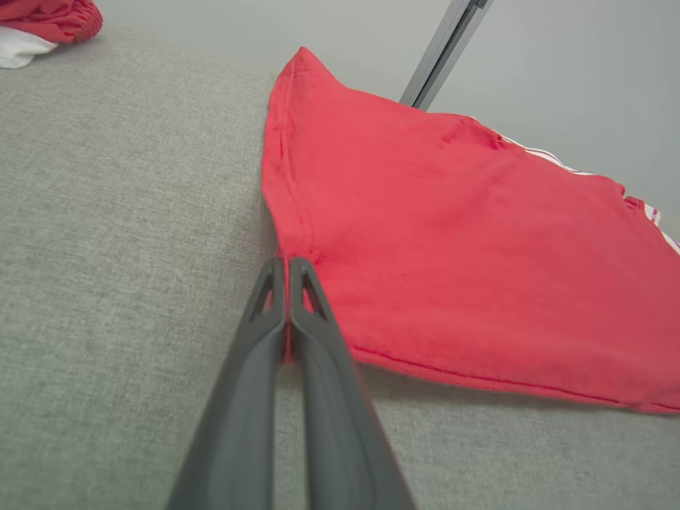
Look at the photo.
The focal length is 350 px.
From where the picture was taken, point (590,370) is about 7.5 inches away.
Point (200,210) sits 6.5 inches from the camera.
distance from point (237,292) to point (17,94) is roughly 7.3 inches
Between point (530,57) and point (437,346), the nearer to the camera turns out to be point (437,346).
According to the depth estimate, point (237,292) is 5.7 inches from the camera.
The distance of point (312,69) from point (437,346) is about 10.8 inches.
